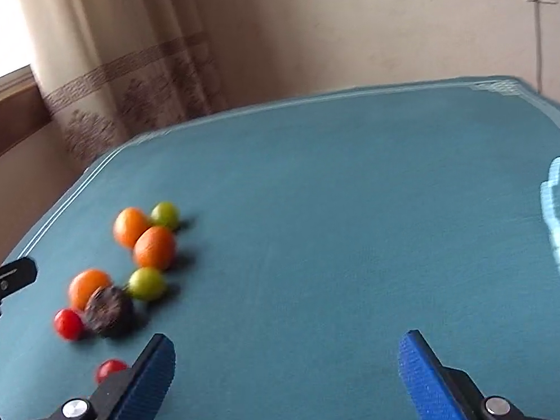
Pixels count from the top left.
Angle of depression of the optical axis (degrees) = 33°
